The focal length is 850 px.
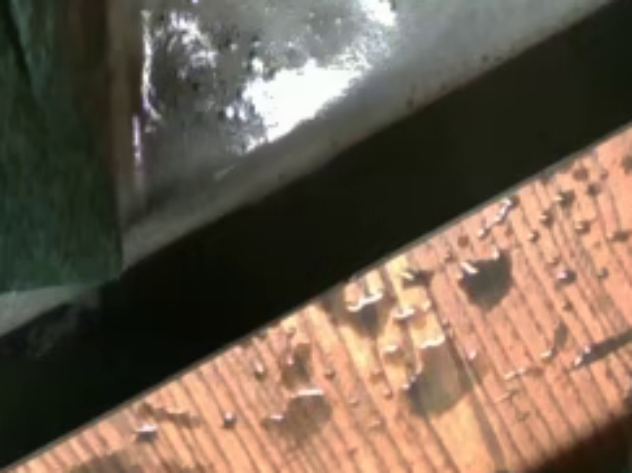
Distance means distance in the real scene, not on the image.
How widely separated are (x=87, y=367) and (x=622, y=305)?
138 millimetres

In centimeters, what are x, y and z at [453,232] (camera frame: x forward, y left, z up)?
(20.2, -3.1, 0.1)

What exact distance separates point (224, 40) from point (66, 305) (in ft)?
0.203

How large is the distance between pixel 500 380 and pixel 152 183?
0.347 ft

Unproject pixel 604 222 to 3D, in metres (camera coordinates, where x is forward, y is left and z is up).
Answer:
(0.213, -0.069, 0.004)

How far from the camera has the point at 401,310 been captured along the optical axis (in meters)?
0.206

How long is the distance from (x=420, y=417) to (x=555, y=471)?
1.80 inches

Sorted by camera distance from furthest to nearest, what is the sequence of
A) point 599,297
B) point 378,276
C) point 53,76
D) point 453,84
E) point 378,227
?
1. point 599,297
2. point 378,276
3. point 453,84
4. point 378,227
5. point 53,76

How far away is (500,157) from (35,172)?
0.083m

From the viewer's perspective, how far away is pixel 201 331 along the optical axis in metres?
0.152

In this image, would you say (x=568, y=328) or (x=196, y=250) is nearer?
(x=196, y=250)

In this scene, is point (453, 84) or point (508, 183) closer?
point (508, 183)

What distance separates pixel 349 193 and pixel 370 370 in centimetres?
6.0

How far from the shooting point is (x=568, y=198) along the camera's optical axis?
0.682 ft

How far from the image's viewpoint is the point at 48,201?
0.140 meters

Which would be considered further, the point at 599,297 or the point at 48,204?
the point at 599,297

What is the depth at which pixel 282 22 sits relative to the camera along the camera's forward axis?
0.164 metres

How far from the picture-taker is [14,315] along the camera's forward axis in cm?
16.9

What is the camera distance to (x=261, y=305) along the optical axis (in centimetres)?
15.1

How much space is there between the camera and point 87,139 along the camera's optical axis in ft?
0.472

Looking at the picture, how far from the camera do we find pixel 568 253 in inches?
8.42

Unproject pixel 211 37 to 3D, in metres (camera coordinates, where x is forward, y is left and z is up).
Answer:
(0.161, 0.020, 0.039)

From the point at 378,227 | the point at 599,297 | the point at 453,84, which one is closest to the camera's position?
the point at 378,227
